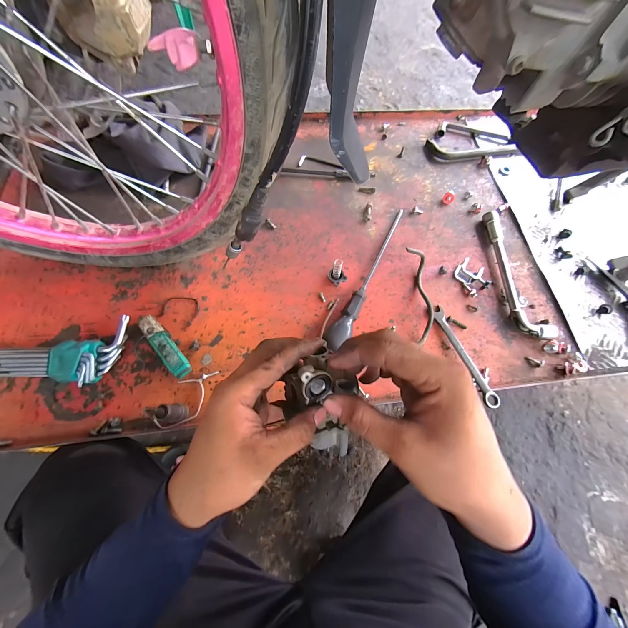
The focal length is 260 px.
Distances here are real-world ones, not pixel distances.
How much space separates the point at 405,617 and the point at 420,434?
0.39m

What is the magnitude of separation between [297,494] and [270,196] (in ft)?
2.30

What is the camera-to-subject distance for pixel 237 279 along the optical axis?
417mm

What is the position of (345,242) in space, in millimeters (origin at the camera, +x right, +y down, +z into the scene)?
(55, -123, 453)

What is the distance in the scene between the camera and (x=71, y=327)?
14.65 inches

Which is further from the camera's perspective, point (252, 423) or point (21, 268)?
point (21, 268)

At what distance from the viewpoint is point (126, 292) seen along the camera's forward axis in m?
0.40

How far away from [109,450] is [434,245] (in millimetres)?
558

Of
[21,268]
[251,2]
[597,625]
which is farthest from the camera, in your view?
[21,268]

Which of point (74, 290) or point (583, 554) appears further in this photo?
point (583, 554)

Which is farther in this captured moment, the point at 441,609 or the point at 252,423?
the point at 441,609

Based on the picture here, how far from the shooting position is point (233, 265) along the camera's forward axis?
0.42 m

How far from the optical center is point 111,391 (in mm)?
344

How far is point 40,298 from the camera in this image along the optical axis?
1.263 ft

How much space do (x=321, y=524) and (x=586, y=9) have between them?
2.839 ft

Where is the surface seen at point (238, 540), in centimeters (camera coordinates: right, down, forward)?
(-17.7, 53.2, 62.0)

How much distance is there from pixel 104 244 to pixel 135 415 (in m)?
0.24

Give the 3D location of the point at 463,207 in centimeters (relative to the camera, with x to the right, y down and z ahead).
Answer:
(28.2, -20.0, 49.7)

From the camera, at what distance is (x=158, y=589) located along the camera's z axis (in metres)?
0.20

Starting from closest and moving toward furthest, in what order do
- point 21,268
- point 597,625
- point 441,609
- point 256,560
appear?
point 597,625 < point 441,609 < point 21,268 < point 256,560

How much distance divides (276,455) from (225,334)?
0.23m

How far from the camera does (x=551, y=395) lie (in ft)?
2.60

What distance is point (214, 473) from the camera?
17.7 cm
